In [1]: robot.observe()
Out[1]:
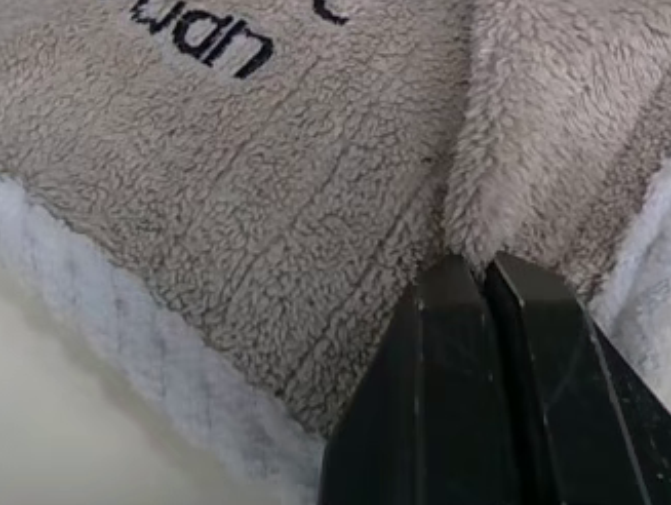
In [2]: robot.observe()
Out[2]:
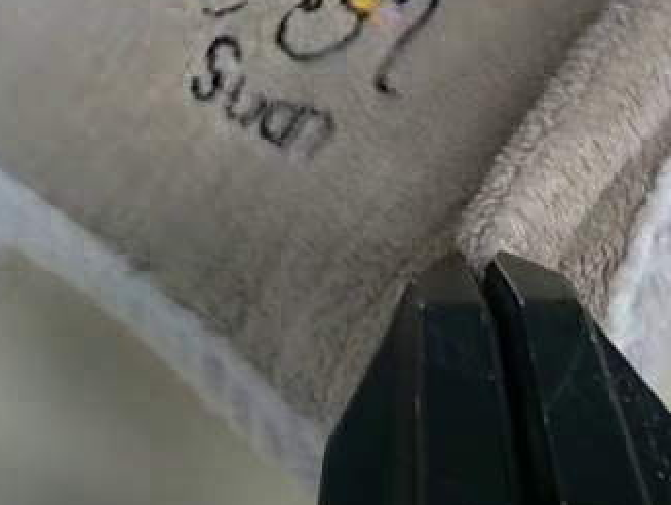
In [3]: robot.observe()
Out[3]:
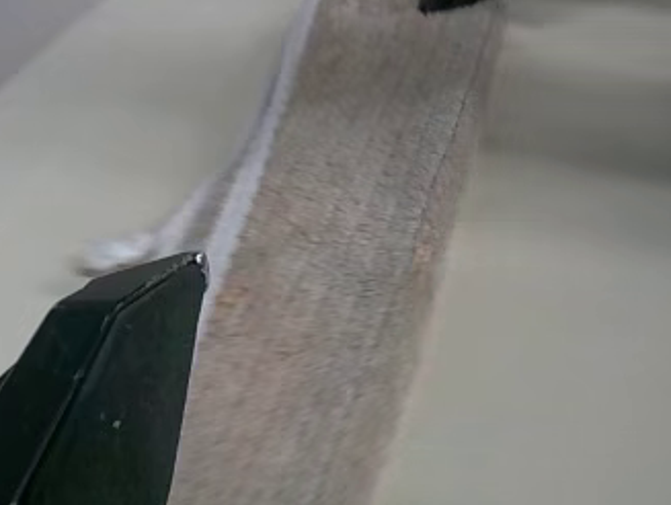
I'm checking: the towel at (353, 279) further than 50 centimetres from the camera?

no

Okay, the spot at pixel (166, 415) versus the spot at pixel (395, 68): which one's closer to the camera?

Looks like the spot at pixel (166, 415).

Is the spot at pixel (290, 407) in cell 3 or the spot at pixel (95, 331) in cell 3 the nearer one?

The spot at pixel (95, 331) in cell 3, by the look of it.

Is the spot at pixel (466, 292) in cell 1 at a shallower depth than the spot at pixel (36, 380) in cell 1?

yes

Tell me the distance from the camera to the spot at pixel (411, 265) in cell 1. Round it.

Roughly 10 centimetres.

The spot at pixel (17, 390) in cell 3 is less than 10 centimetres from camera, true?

yes

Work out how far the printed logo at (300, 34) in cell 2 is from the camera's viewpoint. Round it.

It's 15 centimetres away.

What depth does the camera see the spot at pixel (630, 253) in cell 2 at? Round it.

Around 11 centimetres.

